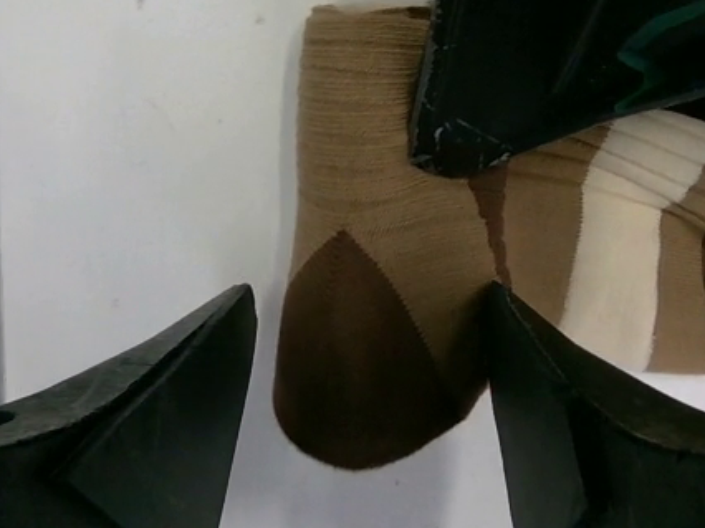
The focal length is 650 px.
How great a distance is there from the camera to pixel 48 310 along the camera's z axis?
0.572ft

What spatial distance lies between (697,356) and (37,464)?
0.16 metres

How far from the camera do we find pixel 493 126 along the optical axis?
0.12 m

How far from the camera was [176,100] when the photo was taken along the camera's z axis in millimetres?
156

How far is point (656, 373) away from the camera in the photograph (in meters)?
0.17

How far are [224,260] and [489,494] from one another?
0.11 meters

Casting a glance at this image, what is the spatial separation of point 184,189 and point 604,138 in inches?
4.11

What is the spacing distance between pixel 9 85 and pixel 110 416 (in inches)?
4.22

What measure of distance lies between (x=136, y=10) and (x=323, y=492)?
0.14m

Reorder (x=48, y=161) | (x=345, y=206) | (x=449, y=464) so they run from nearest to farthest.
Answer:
(x=345, y=206) → (x=48, y=161) → (x=449, y=464)

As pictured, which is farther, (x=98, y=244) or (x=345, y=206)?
(x=98, y=244)

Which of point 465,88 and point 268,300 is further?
point 268,300

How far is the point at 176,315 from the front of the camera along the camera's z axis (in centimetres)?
17.6

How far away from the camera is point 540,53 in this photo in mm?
106

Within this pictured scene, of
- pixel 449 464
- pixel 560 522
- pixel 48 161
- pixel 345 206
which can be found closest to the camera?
pixel 560 522

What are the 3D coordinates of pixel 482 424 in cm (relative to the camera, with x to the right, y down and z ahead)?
(3.8, 4.7, 19.0)

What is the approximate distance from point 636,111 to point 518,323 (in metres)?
0.04

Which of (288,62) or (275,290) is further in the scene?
(275,290)

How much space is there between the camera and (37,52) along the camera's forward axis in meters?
0.15

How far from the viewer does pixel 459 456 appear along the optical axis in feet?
0.64

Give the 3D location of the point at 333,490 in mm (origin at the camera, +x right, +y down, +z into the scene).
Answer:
(-5, 67, 197)

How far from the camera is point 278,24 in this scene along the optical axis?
5.93 inches

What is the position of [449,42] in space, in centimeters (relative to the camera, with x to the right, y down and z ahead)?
(1.7, -3.8, 10.9)
